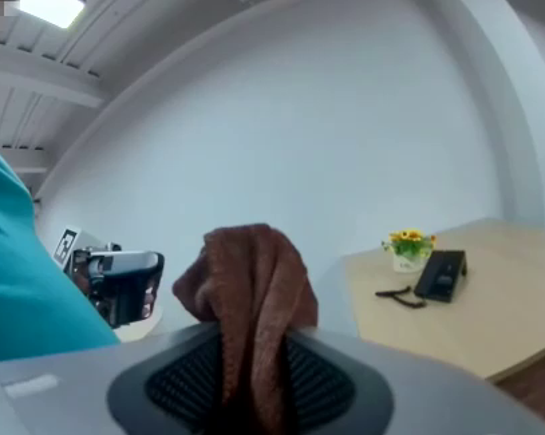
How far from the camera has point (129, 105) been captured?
62.06 inches

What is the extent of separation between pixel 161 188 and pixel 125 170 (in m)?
0.53

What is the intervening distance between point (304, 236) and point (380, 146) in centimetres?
71.0

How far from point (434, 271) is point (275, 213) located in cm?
92.3

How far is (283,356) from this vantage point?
9.0cm

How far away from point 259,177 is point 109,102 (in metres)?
1.85

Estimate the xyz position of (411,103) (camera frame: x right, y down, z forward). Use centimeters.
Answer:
(85.3, -69.5, 104.0)

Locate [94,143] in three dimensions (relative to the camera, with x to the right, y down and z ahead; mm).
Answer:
(-1973, -876, 1726)

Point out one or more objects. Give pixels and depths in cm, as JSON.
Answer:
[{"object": "brown cloth", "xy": [249, 280], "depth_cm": 10.2}]

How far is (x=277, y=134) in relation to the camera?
126.5 centimetres

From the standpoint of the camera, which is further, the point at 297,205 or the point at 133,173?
the point at 133,173

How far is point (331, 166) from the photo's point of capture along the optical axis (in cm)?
119.7

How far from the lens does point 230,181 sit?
1.36m

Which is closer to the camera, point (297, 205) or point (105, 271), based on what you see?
point (105, 271)

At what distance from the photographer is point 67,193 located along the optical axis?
191.6 centimetres

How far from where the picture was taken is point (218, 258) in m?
0.10

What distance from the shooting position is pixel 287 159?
1.26m

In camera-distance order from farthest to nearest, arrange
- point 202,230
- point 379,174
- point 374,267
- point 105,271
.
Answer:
1. point 202,230
2. point 379,174
3. point 374,267
4. point 105,271
